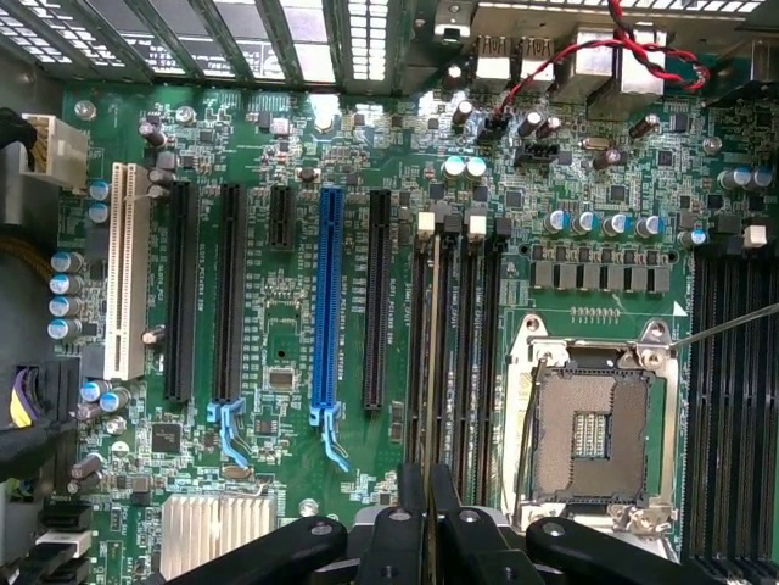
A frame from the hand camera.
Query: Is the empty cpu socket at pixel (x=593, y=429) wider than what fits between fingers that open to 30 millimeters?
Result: Yes
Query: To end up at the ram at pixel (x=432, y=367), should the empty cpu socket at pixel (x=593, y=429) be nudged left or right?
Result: Left
